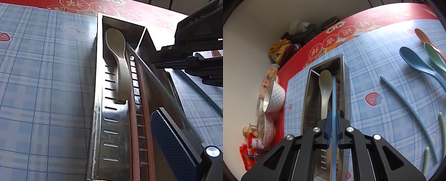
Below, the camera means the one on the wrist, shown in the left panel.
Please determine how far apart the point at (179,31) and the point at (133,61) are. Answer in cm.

12.8

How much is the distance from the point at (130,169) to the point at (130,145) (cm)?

2.9

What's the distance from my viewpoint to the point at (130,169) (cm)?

17.8

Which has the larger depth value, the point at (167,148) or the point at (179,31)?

point at (179,31)

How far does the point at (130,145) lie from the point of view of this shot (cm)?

19.9

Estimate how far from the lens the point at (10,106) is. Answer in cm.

18.2

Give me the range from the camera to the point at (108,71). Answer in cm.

27.5

